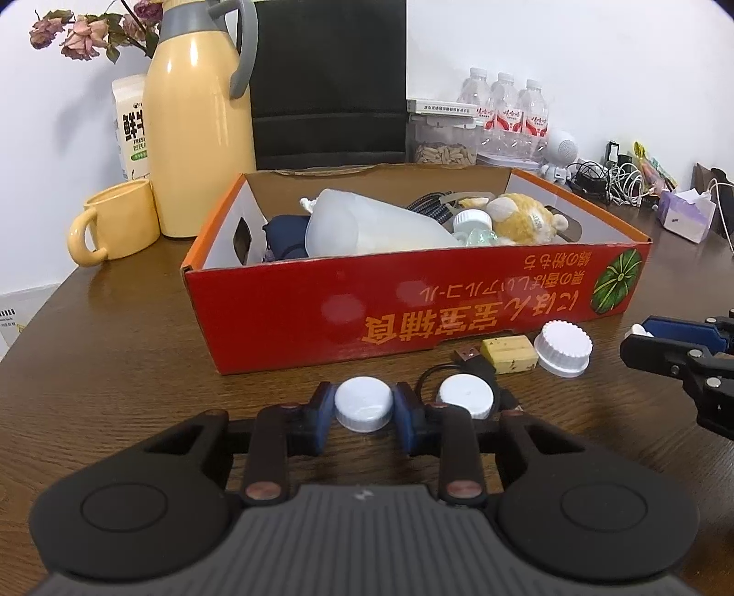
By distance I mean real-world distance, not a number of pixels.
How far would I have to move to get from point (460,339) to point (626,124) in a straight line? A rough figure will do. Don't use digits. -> thirty-four inches
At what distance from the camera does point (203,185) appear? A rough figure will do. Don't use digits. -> thirteen inches
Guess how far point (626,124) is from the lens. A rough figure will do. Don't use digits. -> twenty-three inches
